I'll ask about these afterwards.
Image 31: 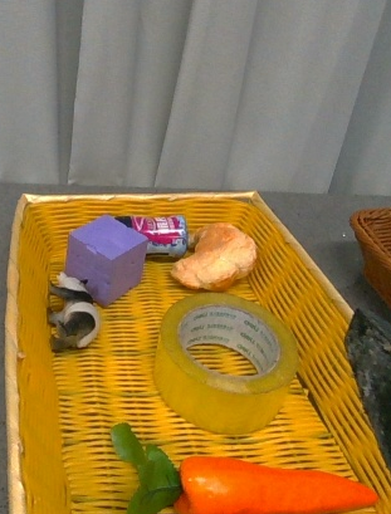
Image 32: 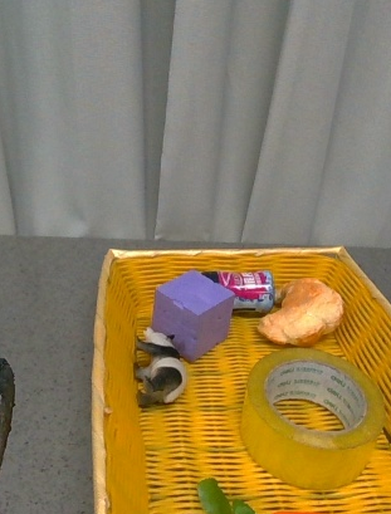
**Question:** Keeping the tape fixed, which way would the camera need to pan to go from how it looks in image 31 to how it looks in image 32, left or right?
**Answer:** left

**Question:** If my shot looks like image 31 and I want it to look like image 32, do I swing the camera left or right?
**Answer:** left

